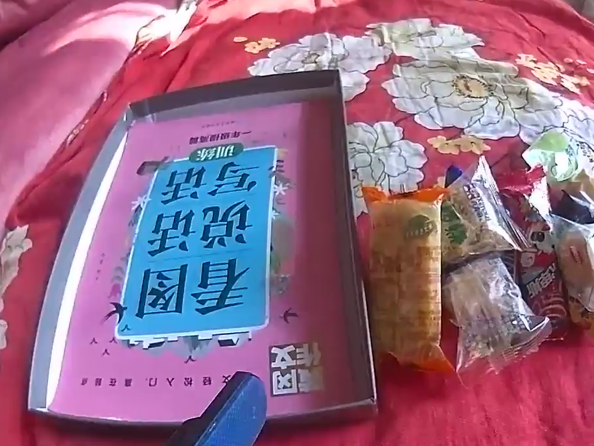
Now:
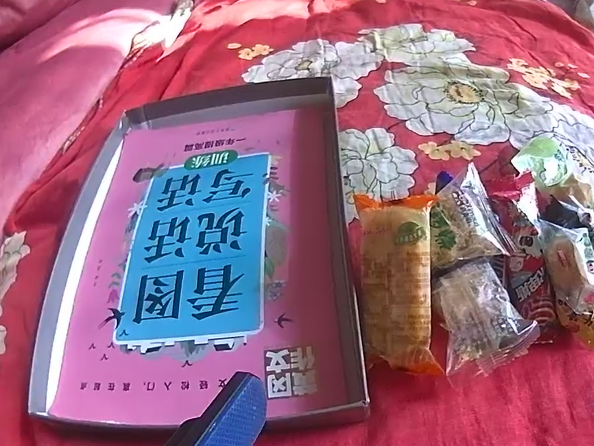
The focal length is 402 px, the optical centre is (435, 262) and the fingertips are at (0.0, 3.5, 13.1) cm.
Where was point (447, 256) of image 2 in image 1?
[458, 250]
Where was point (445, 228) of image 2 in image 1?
[455, 222]
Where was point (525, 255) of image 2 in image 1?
[537, 250]
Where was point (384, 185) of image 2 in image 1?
[392, 178]
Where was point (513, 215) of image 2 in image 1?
[525, 210]
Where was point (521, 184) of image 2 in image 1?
[532, 179]
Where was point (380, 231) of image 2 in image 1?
[389, 224]
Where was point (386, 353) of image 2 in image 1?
[395, 349]
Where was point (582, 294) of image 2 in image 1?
out of view
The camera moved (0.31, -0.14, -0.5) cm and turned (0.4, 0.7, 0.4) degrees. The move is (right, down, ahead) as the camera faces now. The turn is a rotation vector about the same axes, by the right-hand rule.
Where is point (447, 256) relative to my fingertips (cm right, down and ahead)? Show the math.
Same point in image 1: (458, 250)
Lens distortion: small
Corrected for the turn = (458, 250) rotated by (-0.4, -0.7, -0.4) degrees = (453, 253)
Parallax in x = 453 - 447 = 6 px, too small to triangulate
Depth ≈ 22.9 cm
Right of the camera = (x - centre x) × depth / focal length = (447 - 435) × 22.9 / 402 = 0.7 cm
Down from the camera = (y - centre y) × depth / focal length = (256 - 262) × 22.9 / 402 = -0.3 cm
From the fingertips = (right, down, depth) - fingertips = (0.7, -0.3, 22.9) - (0.0, 3.5, 13.1) = (0.7, -3.8, 9.8) cm
Between the fingers? no
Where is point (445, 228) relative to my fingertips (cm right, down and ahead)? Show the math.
Same point in image 1: (455, 222)
Lens distortion: small
Corrected for the turn = (455, 222) rotated by (-0.4, -0.7, -0.4) degrees = (450, 225)
Parallax in x = 450 - 445 = 5 px, too small to triangulate
Depth ≈ 22.8 cm
Right of the camera = (x - centre x) × depth / focal length = (445 - 435) × 22.8 / 402 = 0.6 cm
Down from the camera = (y - centre y) × depth / focal length = (228 - 262) × 22.8 / 402 = -1.9 cm
From the fingertips = (right, down, depth) - fingertips = (0.6, -1.9, 22.8) - (0.0, 3.5, 13.1) = (0.6, -5.4, 9.7) cm
Between the fingers? no
